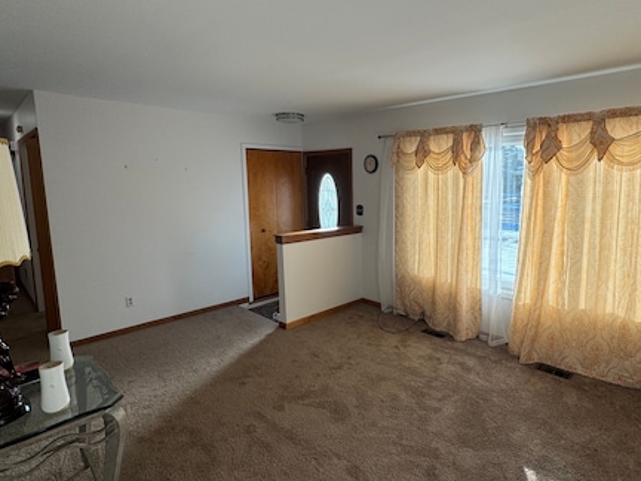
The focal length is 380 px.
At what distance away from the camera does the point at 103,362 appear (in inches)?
139

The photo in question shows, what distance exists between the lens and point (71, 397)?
6.01 feet

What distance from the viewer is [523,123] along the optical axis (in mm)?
2914

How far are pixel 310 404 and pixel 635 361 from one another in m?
2.29

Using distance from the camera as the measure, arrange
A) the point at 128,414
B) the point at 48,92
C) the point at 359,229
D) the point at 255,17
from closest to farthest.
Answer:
the point at 255,17 < the point at 128,414 < the point at 48,92 < the point at 359,229

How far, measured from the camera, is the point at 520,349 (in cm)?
304

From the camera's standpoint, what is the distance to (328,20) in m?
1.79

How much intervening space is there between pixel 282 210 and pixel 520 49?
11.7ft

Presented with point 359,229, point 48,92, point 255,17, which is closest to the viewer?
point 255,17

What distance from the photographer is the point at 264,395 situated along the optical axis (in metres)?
2.81

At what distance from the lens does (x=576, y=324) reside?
269 centimetres

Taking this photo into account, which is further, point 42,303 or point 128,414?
point 42,303

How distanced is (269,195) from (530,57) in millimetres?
3477

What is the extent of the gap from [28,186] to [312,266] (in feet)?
9.69

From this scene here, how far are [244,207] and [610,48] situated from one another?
12.9 feet

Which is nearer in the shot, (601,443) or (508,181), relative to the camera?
(601,443)

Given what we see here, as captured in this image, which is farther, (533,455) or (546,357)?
(546,357)

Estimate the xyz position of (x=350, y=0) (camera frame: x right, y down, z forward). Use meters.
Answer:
(0.14, -1.02, 1.59)

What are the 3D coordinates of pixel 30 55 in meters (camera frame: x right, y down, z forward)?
(-1.69, -1.11, 2.55)

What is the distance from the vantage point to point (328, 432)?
2.34 metres

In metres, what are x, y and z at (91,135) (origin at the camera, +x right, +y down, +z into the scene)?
(-2.03, -0.96, 3.83)

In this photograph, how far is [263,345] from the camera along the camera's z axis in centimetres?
367

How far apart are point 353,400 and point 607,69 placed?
288cm
